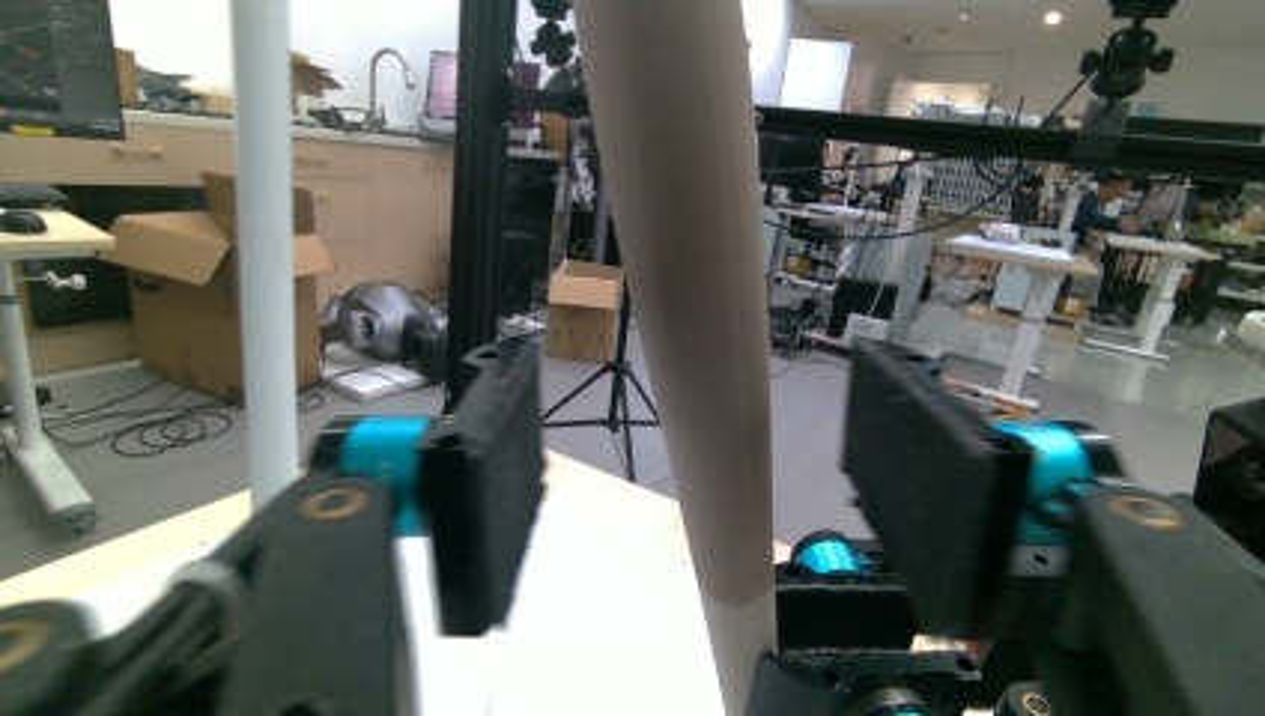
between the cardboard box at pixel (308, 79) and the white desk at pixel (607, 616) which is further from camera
The cardboard box

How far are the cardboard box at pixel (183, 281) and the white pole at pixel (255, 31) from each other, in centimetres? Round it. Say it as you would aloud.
Two hundred ten centimetres

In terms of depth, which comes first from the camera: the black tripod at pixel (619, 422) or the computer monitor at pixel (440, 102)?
The black tripod

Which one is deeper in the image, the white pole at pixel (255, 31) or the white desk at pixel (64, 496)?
The white desk

